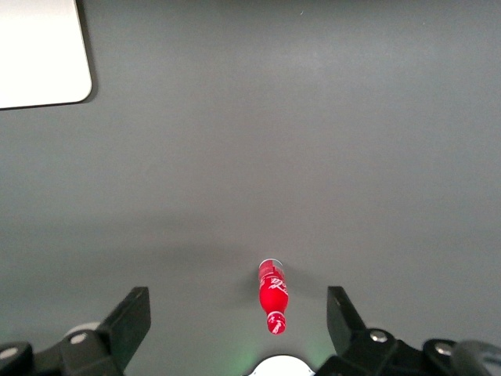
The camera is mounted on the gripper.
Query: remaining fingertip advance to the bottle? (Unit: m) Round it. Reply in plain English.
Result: Along the tool axis, the bottle sits beyond the tool tip by 0.34 meters.
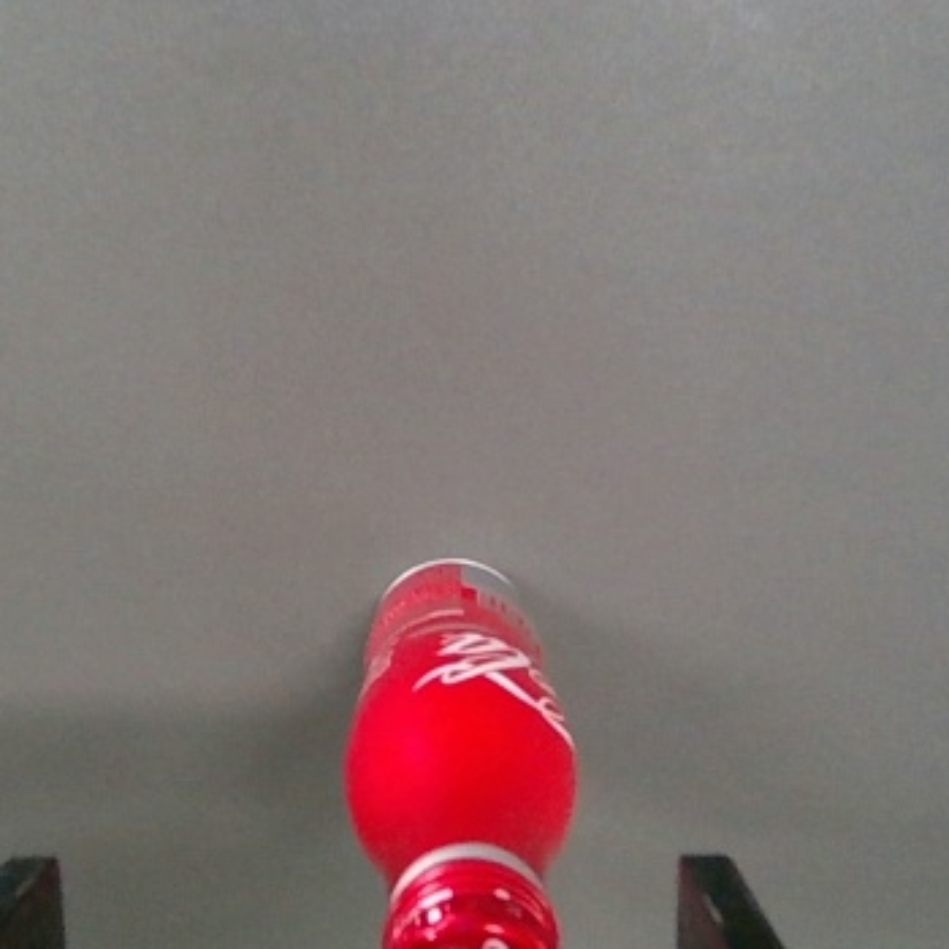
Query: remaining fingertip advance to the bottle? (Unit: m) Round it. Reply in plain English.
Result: Along the tool axis, the bottle sits beyond the tool tip by 0.05 meters.
